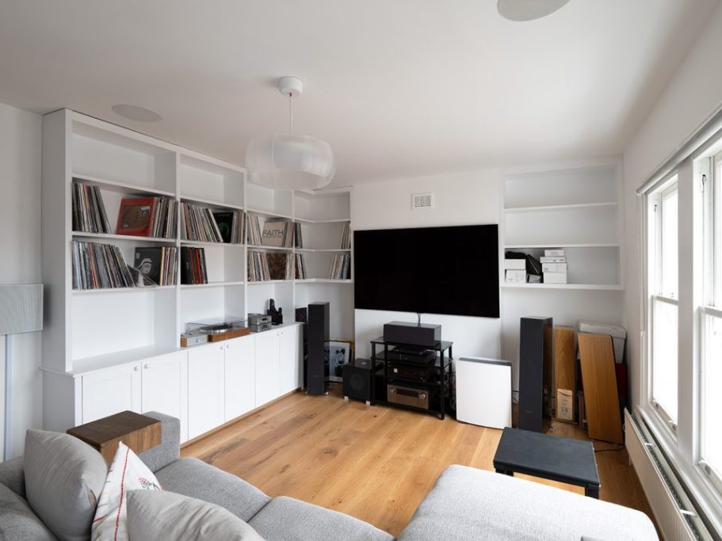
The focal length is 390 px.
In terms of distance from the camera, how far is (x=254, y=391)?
3.70 meters

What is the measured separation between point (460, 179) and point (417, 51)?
234 centimetres

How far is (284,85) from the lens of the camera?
2.05 meters

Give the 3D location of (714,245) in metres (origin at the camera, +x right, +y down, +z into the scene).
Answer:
(1.54, -0.11, 1.72)

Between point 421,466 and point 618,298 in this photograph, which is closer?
point 421,466

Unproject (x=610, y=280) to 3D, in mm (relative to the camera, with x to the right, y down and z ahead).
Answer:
(2283, 87, 3591)

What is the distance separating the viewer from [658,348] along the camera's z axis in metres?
2.55

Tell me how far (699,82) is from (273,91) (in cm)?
199

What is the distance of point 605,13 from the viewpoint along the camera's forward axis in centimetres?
152

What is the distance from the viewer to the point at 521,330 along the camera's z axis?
11.2ft

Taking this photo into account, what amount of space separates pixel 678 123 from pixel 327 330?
3.68 m

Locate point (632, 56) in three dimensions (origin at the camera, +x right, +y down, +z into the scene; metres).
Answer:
(1.26, -1.00, 1.83)

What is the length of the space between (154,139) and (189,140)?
0.25 metres

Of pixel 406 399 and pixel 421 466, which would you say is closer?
pixel 421 466

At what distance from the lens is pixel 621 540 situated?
1306 mm

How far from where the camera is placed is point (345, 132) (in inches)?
112

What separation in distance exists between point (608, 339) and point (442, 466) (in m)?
1.67

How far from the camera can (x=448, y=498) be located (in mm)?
1576

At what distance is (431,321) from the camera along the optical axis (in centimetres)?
414

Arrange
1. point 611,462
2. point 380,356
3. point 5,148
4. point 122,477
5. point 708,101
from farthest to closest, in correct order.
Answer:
1. point 380,356
2. point 611,462
3. point 5,148
4. point 708,101
5. point 122,477

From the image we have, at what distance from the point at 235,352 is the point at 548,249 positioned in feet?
10.2

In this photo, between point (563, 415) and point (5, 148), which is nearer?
point (5, 148)

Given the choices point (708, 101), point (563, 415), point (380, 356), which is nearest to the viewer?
point (708, 101)
